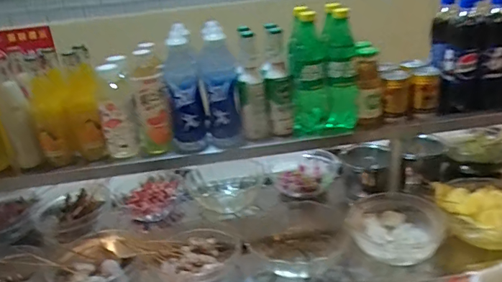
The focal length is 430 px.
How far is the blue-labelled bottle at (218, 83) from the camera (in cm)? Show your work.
Edges: (214, 20), (224, 148)
Actual size ≈ 26.7 cm
Size in the image = sqrt((224 - 214)^2 + (148 - 20)^2) = 128 px
Depth = focal length * actual size / size in the image = 430 * 26.7 / 128 = 89.7 cm
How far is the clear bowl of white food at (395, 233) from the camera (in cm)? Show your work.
Edges: (345, 225), (447, 225)
Actual size ≈ 22.4 cm
Size in the image = 447 - 345 = 102 px
Depth = focal length * actual size / size in the image = 430 * 22.4 / 102 = 94.4 cm
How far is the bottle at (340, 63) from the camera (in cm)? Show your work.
Edges: (342, 7), (340, 131)
Actual size ≈ 25.9 cm
Size in the image = sqrt((342 - 340)^2 + (131 - 7)^2) = 124 px
Depth = focal length * actual size / size in the image = 430 * 25.9 / 124 = 89.8 cm
